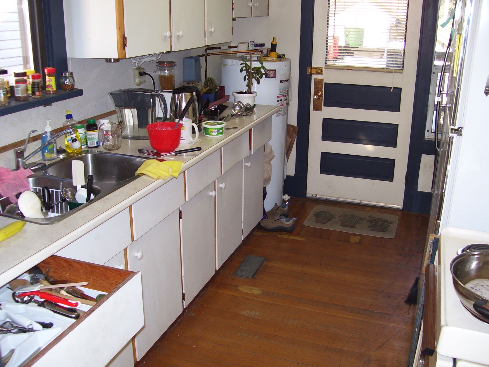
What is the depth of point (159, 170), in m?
2.192
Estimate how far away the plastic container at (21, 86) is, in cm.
212.7
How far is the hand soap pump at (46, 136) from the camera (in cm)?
234.0
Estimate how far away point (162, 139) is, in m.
2.442
